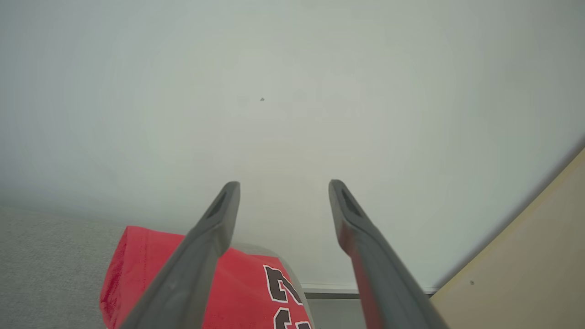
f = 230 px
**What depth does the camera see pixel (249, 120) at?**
About 38.4 cm

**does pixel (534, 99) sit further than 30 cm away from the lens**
Yes

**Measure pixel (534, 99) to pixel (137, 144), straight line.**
About 82.8 cm

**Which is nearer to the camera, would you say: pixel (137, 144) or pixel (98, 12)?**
Pixel (98, 12)

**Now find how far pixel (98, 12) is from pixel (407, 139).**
About 54.6 cm

